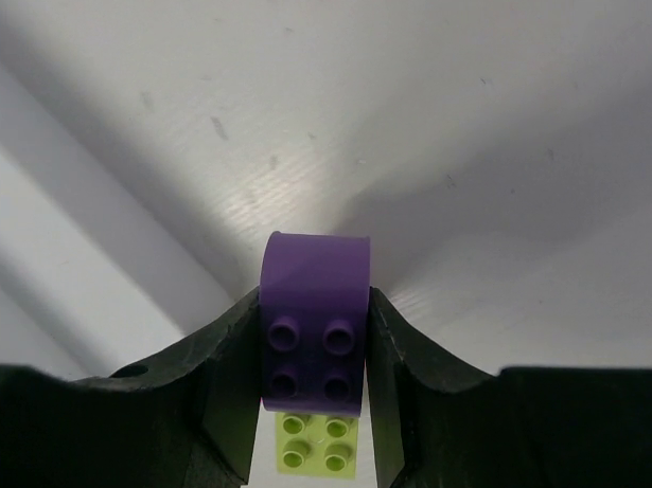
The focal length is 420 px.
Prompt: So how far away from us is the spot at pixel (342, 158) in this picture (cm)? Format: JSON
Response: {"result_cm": 17.0}

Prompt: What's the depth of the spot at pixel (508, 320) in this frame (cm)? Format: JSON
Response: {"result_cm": 17.1}

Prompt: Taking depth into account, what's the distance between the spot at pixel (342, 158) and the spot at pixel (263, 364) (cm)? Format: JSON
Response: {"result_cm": 8.7}

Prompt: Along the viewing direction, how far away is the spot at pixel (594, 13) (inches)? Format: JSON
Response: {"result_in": 5.4}

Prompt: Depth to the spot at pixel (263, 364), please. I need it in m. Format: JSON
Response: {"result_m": 0.129}

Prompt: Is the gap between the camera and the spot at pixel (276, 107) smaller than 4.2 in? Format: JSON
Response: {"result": false}

